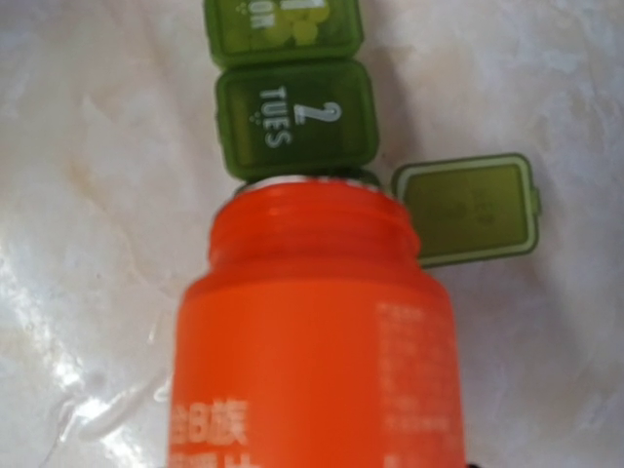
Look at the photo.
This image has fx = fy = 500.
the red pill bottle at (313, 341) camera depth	66mm
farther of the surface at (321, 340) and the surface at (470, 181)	the surface at (470, 181)
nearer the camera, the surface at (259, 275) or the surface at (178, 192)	the surface at (259, 275)
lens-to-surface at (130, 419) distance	150mm
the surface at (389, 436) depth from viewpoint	63mm
